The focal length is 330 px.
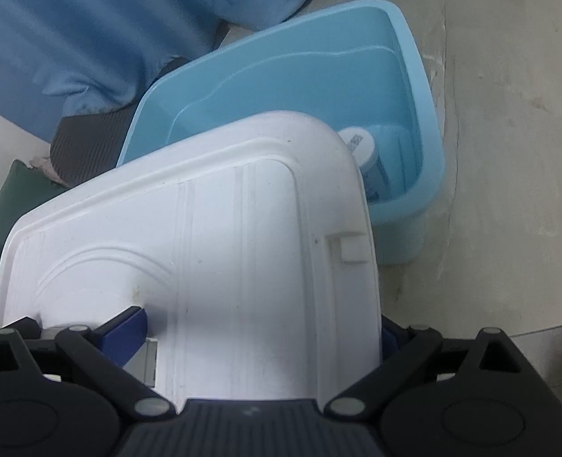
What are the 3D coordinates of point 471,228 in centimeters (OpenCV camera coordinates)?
(19.3, 0.0, 30.2)

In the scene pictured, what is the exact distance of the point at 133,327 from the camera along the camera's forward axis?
0.390 feet

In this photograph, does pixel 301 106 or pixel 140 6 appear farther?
pixel 140 6

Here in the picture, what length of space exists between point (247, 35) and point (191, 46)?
19.2cm

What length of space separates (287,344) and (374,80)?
0.955 ft

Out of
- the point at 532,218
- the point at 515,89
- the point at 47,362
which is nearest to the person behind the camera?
the point at 47,362

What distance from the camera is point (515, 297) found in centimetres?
25.6

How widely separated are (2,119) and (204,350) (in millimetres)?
1677

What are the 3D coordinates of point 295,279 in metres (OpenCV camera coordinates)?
(0.005, 0.018, 0.119)

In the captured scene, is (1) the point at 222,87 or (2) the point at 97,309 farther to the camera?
(1) the point at 222,87

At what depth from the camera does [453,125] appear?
0.35m

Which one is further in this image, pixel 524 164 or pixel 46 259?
pixel 524 164

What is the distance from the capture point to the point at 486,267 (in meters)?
0.28

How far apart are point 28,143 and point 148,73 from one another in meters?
0.90

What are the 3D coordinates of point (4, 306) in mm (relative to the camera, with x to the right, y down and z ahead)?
(-219, 63, 196)

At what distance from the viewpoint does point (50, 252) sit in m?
0.18

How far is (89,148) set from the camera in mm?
732

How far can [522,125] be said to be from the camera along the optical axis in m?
0.30

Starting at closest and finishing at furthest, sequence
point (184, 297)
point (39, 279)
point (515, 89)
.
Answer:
point (184, 297) → point (39, 279) → point (515, 89)

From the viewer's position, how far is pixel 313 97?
352mm

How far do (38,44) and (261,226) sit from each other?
0.93m

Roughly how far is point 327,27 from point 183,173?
0.22 m

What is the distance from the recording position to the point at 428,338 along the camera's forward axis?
85mm
